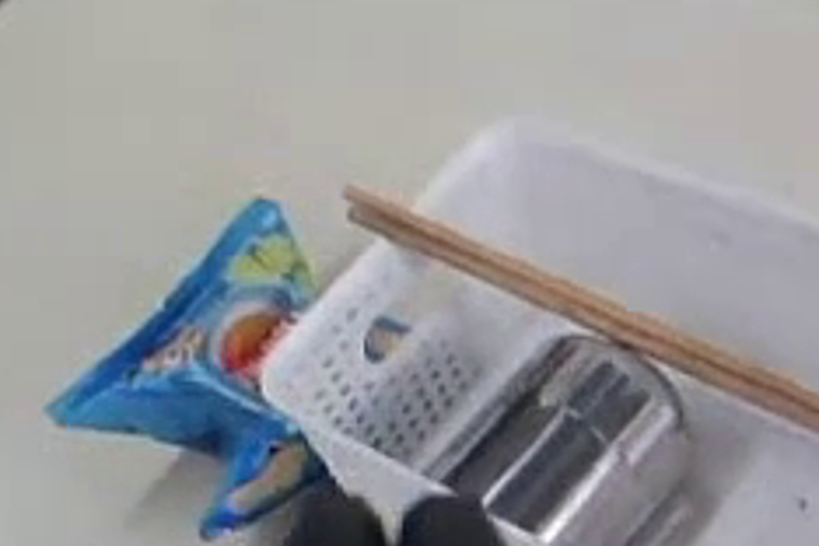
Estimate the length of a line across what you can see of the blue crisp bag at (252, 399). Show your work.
Real span ≈ 8.7 cm
Edges: (161, 308), (319, 466)
Span in pixels = sqrt((319 - 161)^2 + (466 - 308)^2) = 223 px
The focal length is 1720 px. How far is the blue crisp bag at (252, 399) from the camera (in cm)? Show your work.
Distance from the camera = focal length * real span / span in pixels = 1720 * 8.7 / 223 = 67.1 cm
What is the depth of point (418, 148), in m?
0.785
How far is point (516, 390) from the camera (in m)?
0.576
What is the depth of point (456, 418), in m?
0.650
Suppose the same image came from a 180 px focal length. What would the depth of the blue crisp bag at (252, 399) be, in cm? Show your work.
Distance from the camera = focal length * real span / span in pixels = 180 * 8.7 / 223 = 7.0 cm
